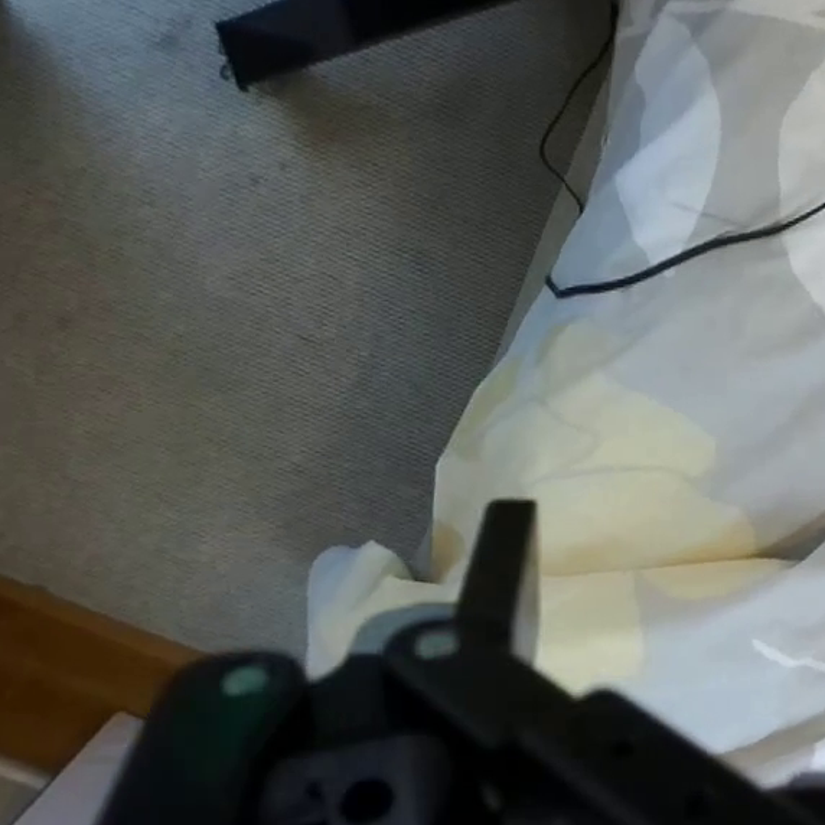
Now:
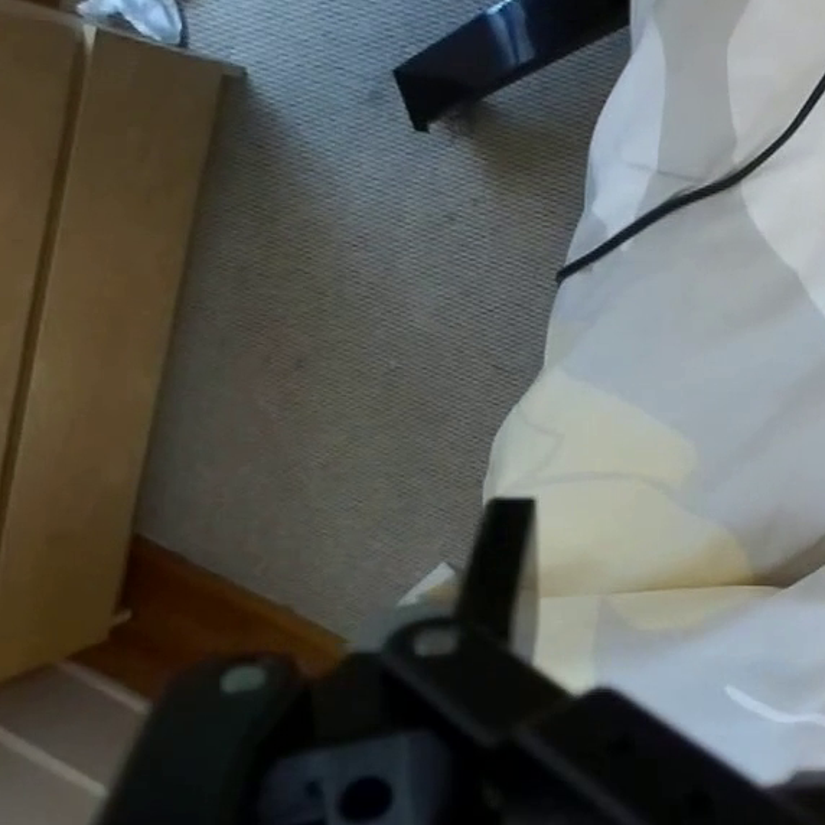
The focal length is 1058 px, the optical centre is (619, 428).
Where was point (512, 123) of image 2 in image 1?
[328, 90]
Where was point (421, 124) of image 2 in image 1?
[244, 83]
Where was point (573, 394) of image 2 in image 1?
[614, 398]
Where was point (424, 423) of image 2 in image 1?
[216, 391]
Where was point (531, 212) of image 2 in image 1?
[347, 184]
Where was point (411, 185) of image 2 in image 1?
[210, 142]
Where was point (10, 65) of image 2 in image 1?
out of view
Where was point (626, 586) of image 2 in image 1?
[653, 562]
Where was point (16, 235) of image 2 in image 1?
out of view
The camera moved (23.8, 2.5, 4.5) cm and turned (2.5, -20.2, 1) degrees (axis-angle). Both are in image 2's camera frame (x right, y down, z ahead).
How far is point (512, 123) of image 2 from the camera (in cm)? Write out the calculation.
Same point in image 1: (328, 90)
Lens distortion: small
Corrected for the turn = (328, 90) rotated by (-2.5, 20.2, -1) degrees = (704, 152)
Parallax in x = 704 - 512 = 192 px
Pixels from centre = 704 - 619 = 85 px
Depth = (focal length * move right - pixels from centre * move ahead) / parallax = (1058 * 23.8 - 85 * 4.5) / 192 = (25180.4 - 382.5) / 192 = 24797.9 / 192 = 129.2 cm
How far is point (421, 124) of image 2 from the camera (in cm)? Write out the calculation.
Same point in image 1: (244, 83)
Lens distortion: small
Corrected for the turn = (244, 83) rotated by (-2.5, 20.2, -1) degrees = (629, 155)
Parallax in x = 629 - 421 = 208 px
Pixels from centre = 629 - 619 = 10 px
Depth = (focal length * move right - pixels from centre * move ahead) / parallax = (1058 * 23.8 - 10 * 4.5) / 208 = (25180.4 - 45) / 208 = 25135.4 / 208 = 120.8 cm
